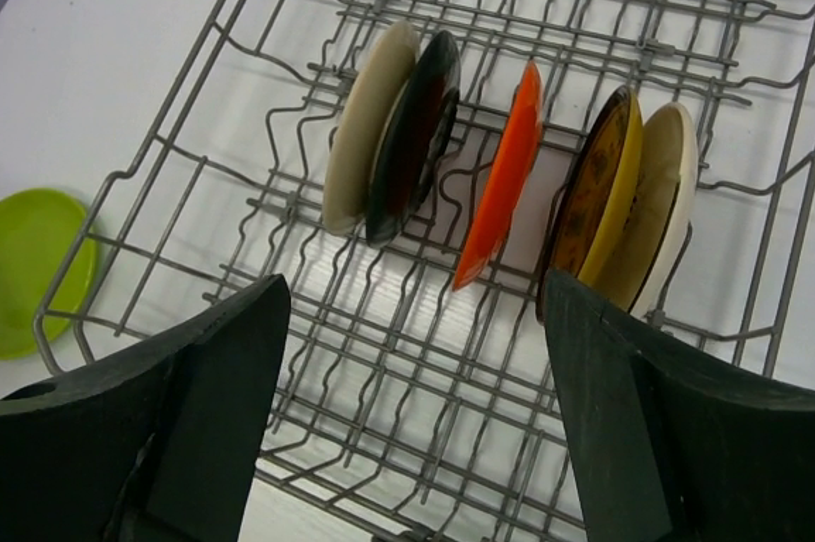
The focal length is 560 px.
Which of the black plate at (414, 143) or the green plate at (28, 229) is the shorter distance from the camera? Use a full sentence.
From the camera's viewpoint, the closer of the black plate at (414, 143) and the green plate at (28, 229) is the black plate.

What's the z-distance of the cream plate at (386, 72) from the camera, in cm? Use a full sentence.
The camera is separated from the cream plate at (386, 72) by 31.8 cm.

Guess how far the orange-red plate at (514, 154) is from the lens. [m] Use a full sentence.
The orange-red plate at (514, 154) lies at roughly 0.285 m from the camera.

